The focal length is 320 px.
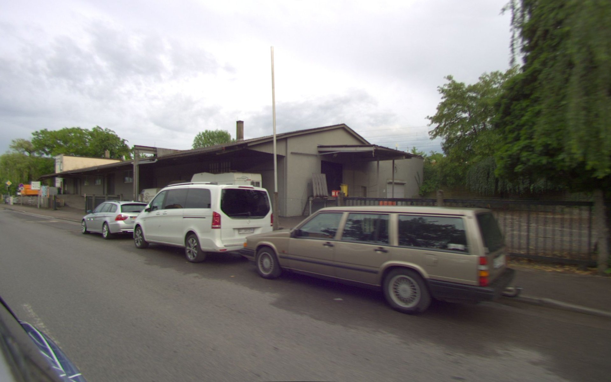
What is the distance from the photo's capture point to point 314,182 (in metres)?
21.2

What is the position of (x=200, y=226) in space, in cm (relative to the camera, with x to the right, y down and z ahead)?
(-233, 82, 735)

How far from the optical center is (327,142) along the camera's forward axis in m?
23.5

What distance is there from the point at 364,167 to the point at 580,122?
22.5 meters

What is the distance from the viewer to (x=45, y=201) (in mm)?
37124

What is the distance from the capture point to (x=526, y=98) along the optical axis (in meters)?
6.84

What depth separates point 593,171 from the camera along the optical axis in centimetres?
600

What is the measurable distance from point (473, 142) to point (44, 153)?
254 feet

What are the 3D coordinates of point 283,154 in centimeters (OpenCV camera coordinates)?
(-112, -220, 2018)

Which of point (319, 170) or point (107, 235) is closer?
point (107, 235)

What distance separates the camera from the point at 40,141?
209 ft

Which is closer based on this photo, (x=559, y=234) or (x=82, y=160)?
(x=559, y=234)

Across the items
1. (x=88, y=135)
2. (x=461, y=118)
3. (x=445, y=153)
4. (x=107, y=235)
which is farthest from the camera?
(x=88, y=135)

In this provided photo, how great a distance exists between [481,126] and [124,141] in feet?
200

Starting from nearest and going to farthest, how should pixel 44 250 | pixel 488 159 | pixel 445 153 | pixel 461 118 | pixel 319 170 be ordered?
1. pixel 44 250
2. pixel 319 170
3. pixel 488 159
4. pixel 461 118
5. pixel 445 153

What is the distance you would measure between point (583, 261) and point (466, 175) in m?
29.8

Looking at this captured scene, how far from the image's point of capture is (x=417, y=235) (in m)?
4.22

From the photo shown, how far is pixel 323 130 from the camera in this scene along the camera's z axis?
74.2 ft

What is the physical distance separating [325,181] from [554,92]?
16412 mm

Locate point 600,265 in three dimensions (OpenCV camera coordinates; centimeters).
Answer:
(569, 139, 604)

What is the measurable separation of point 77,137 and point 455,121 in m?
65.7

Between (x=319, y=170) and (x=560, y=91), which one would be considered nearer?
(x=560, y=91)

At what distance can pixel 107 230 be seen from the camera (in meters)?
11.9
